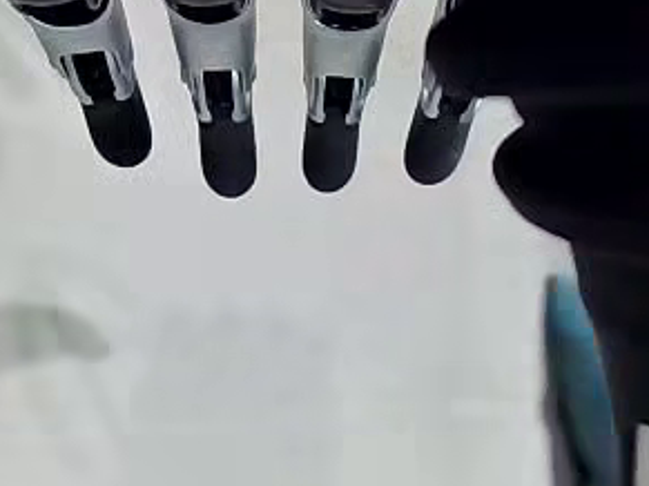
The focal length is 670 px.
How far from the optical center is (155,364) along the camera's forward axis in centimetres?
25.5

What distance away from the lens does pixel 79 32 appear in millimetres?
127

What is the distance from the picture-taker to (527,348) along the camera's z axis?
40.1cm

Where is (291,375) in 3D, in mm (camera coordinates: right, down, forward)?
(-14, 58, 294)

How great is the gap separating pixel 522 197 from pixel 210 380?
21.9cm

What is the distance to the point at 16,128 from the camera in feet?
0.76

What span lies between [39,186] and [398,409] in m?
0.20

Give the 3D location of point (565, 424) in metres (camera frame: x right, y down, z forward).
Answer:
(0.155, 0.117, 0.422)

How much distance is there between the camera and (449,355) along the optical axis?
1.178 ft

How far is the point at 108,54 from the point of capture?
0.14m

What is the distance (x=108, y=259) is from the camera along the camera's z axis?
0.810 feet

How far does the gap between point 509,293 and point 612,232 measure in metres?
0.34

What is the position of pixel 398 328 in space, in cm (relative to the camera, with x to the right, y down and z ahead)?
(3.7, 4.3, 33.6)

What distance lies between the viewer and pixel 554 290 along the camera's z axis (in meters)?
0.42

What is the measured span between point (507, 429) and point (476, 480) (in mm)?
37

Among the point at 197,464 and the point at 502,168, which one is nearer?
the point at 502,168

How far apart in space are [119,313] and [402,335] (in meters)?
0.15

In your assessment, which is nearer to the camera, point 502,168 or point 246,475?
point 502,168

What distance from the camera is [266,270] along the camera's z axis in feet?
0.95

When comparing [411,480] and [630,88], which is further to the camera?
[411,480]

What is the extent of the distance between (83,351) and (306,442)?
0.11m
